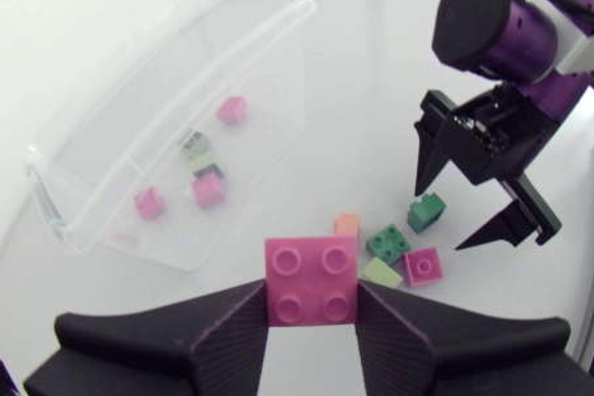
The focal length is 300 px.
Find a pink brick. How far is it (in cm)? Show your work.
Location: (311, 262)
Endpoints: (266, 280), (356, 280)
Span in pixels = 356 - 266 = 90 px
Real span ≈ 3.1 cm
Depth = focal length * real span / span in pixels = 300 * 3.1 / 90 = 10.3 cm
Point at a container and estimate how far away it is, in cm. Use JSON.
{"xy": [210, 48], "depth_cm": 33.3}
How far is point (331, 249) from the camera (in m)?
0.098
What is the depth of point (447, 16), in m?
0.130
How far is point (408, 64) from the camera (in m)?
0.404
